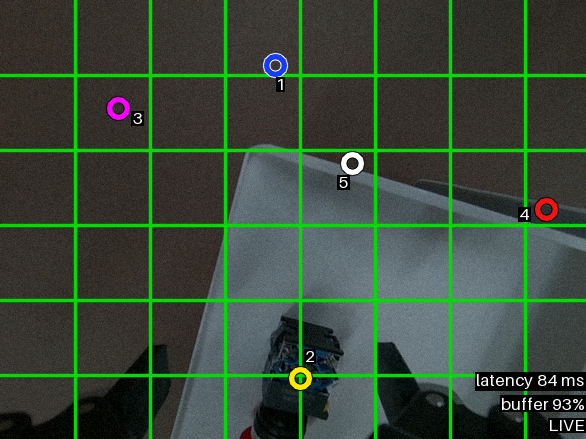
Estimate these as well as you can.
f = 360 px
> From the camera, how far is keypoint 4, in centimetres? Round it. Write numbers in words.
Twenty centimetres
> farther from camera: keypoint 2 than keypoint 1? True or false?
False
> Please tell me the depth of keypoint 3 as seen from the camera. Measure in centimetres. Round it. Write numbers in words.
Thirty-one centimetres
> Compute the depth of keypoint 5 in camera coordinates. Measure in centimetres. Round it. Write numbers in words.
Thirty-four centimetres
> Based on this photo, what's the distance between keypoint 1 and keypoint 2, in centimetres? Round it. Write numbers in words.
Twenty-six centimetres
